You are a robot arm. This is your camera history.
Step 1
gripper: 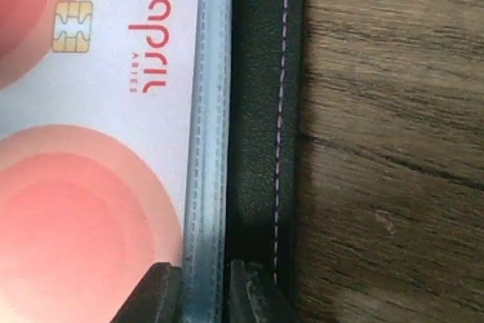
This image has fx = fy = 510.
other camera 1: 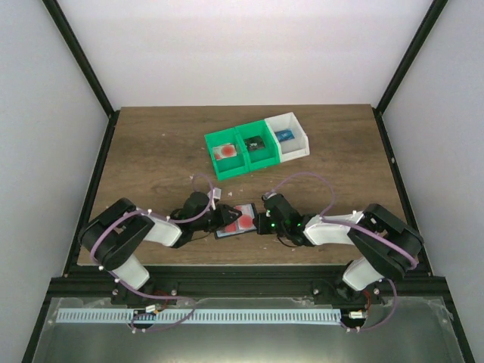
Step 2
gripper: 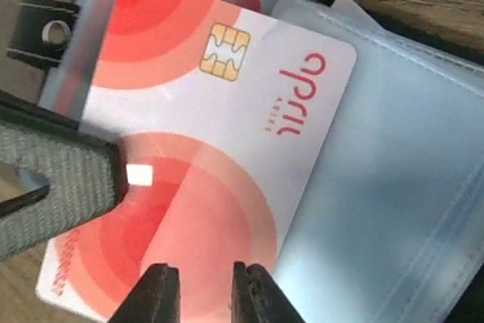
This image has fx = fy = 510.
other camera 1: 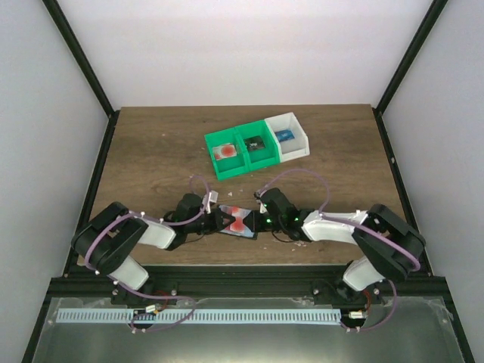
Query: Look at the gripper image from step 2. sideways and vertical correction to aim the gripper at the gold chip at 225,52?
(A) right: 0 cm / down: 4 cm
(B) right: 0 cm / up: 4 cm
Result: (B) right: 0 cm / up: 4 cm
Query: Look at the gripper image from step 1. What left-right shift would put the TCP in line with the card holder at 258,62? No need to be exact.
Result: right: 1 cm
